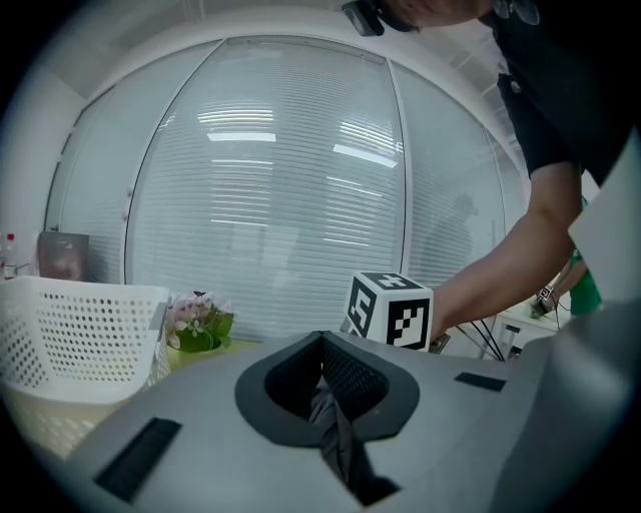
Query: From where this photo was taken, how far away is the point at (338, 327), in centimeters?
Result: Roughly 51.4 centimeters from the viewpoint.
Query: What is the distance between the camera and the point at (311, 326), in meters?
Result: It's roughly 0.497 meters from the lens.
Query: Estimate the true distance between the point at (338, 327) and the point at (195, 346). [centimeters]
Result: That's roughly 43.1 centimeters.
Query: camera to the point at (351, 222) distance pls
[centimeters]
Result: It's 50.5 centimeters away.
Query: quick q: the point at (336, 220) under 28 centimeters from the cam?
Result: no
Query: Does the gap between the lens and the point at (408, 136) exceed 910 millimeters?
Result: no
